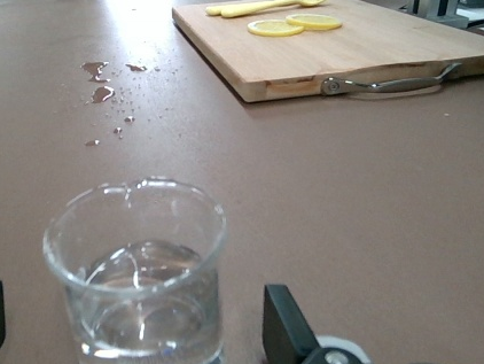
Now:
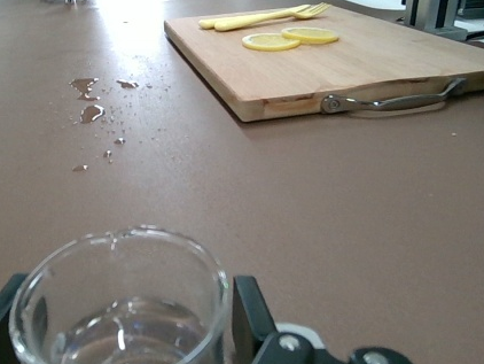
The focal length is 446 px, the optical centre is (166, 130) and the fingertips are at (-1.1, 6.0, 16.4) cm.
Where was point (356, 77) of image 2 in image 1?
[355, 61]
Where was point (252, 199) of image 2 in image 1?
[253, 170]
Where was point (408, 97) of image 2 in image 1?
[405, 79]
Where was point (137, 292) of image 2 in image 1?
[148, 236]
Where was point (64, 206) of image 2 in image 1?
[78, 175]
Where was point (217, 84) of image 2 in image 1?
[222, 67]
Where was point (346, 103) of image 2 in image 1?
[345, 86]
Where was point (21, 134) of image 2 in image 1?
[35, 113]
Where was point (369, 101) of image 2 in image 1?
[368, 84]
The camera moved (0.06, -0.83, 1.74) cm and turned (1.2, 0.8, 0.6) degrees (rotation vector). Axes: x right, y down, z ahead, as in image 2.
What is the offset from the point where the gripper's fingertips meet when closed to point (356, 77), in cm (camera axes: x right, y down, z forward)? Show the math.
Match in image 1: (355, 61)
Lens distortion: small, but there's too little parallax to triangulate reliably
Depth by eye: about 34.1 cm
Right of the camera = (x - centre x) * depth / focal length = (356 - 166) * 34.1 / 446 = 14.5 cm
Down from the camera = (y - centre y) * depth / focal length = (77 - 130) * 34.1 / 446 = -4.1 cm
From the fingertips = (right, down, depth) - fingertips = (14.5, -4.1, 34.1) - (-1.1, 6.0, 16.4) = (15.6, -10.1, 17.7) cm
Is that point where the fingertips would close? no
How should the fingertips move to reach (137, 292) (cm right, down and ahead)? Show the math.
Match in image 1: (148, 236)
Lens distortion: small
Corrected for the turn = (148, 236) rotated by (-1.2, -0.8, -0.6) degrees = (143, 246)
Shift in y = 246 - 292 = -46 px
Pixels from centre = 246 - 130 = 116 px
Depth = (focal length * move down - pixels from centre * move ahead) / shift = (446 * (-0.83) - 116 * 1.74) / (-46) = (-370.18 - 201.84) / (-46) = -572.02 / (-46) = 12.4 cm
Right of the camera = (x - centre x) * depth / focal length = (137 - 166) * 12.4 / 446 = -0.8 cm
Down from the camera = (y - centre y) * depth / focal length = (292 - 130) * 12.4 / 446 = 4.5 cm
From the fingertips = (right, down, depth) - fingertips = (-0.8, 4.5, 12.4) - (-1.1, 6.0, 16.4) = (0.3, -1.5, -4.0) cm
Is that point where the fingertips would close? no
